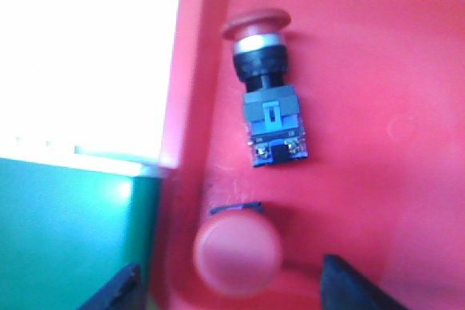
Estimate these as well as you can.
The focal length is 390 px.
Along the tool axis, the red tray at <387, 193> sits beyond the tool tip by 12.0 cm.
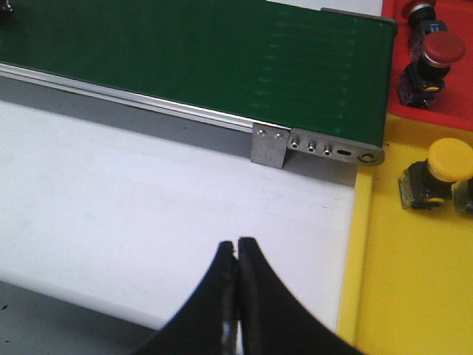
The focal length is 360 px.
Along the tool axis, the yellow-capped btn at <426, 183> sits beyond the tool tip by 19.4 cm.
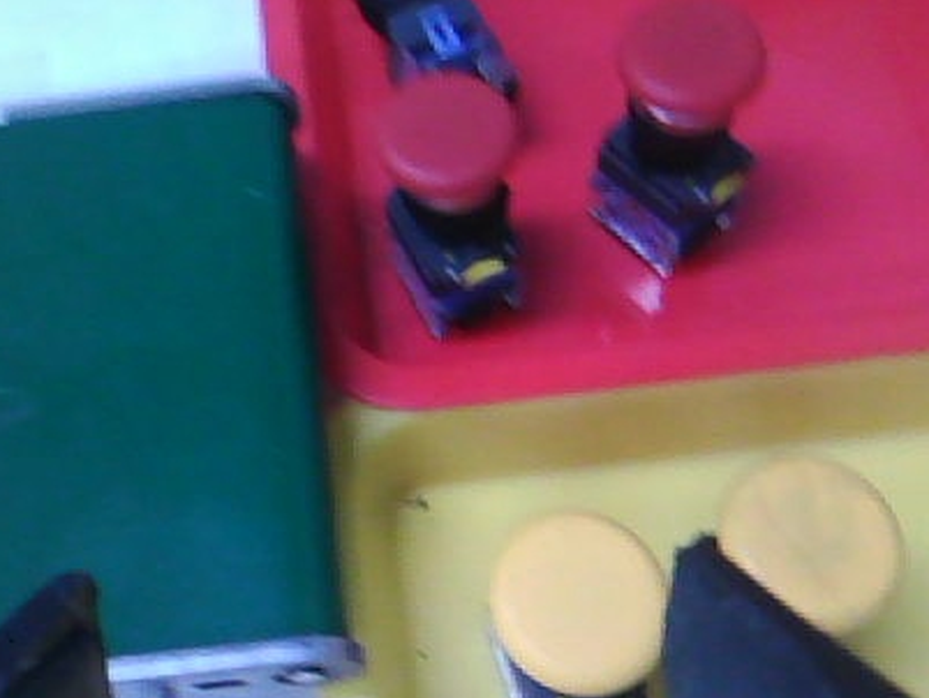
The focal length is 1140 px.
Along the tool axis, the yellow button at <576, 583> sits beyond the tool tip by 11.1 cm.
